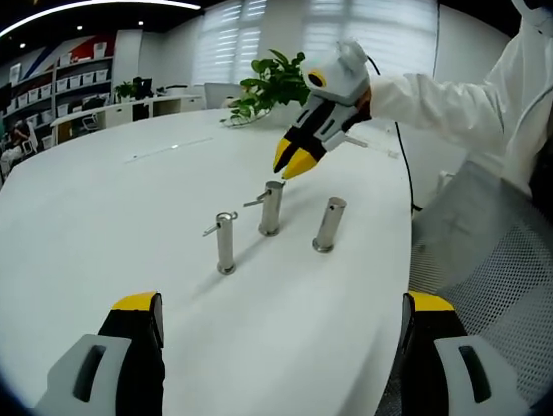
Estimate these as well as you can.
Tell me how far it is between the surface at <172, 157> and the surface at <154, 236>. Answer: Around 28.4 cm.
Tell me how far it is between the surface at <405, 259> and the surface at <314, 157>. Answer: Around 18.7 cm.
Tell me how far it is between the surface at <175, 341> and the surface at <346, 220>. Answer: Around 27.2 cm.
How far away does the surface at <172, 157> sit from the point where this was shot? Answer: Maybe 43.9 cm.
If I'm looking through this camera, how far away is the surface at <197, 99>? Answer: That's 271.3 cm.
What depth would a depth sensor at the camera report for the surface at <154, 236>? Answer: That's 22.0 cm.
